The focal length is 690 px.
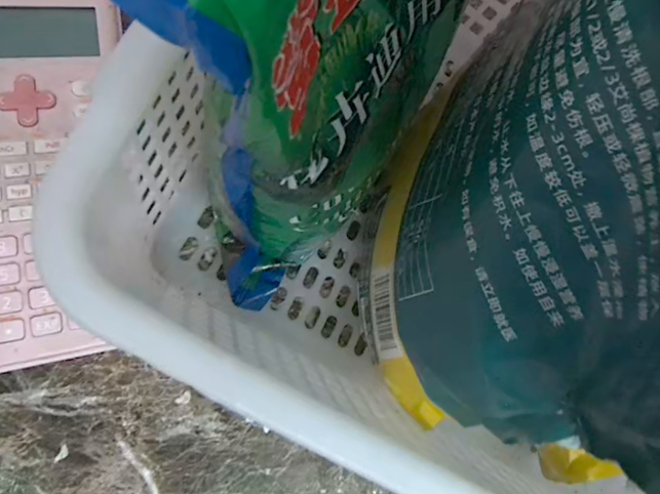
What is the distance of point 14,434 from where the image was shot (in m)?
0.322

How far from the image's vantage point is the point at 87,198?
0.792ft

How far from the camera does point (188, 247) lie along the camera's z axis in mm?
347

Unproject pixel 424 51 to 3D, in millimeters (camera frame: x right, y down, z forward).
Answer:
(36, -68, 249)

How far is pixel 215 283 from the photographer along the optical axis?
0.346m

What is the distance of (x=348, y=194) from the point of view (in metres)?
0.273

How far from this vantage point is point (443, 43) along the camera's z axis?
26.2 cm

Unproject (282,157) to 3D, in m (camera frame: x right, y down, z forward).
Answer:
(-0.011, -0.023, 0.190)

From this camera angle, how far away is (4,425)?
32.2 cm

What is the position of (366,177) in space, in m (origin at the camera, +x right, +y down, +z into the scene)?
(0.016, -0.026, 0.273)

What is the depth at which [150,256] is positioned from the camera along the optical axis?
32.5cm

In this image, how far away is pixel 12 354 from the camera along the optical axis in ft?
1.022
